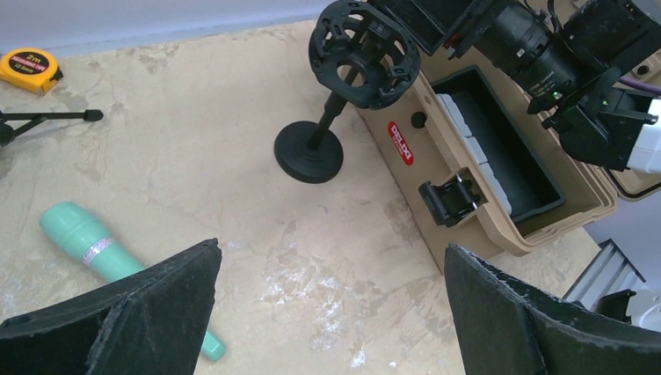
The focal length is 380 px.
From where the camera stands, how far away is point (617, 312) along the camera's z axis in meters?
0.461

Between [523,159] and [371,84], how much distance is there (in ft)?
1.216

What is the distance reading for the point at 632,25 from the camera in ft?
0.974

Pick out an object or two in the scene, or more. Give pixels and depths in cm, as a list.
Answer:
- table (194, 150): 53.9 cm

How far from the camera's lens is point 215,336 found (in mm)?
412

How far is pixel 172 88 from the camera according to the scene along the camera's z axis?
579 mm

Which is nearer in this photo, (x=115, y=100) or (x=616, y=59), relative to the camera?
(x=616, y=59)

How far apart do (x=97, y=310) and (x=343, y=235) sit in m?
0.473

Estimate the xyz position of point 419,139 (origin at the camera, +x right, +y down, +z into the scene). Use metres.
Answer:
(0.129, -0.069, 0.539)

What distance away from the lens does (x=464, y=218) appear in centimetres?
45.9

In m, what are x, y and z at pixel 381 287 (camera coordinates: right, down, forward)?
(0.073, 0.140, 0.527)

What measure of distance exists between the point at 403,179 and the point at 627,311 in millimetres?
343

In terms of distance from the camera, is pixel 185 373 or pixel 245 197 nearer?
pixel 185 373

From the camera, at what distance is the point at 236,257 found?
0.484m

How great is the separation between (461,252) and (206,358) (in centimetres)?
38.0

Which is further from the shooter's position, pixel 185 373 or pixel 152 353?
pixel 185 373

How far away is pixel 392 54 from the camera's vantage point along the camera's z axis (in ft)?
1.146

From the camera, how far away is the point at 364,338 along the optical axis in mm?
483
